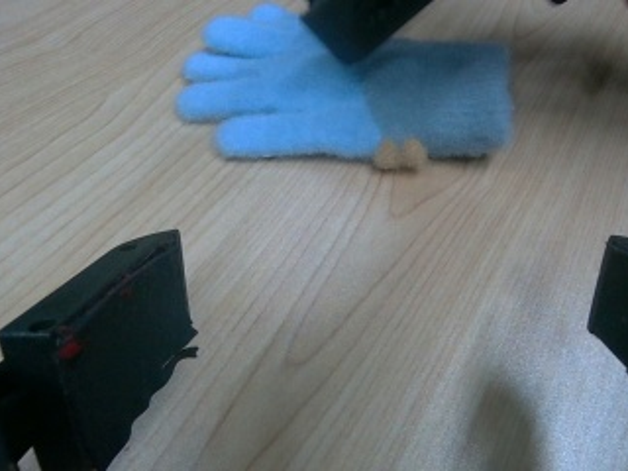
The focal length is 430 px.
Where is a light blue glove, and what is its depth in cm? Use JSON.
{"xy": [346, 93], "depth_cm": 16.0}
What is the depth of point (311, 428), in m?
0.103
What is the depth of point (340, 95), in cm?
16.1
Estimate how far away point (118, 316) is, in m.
0.067
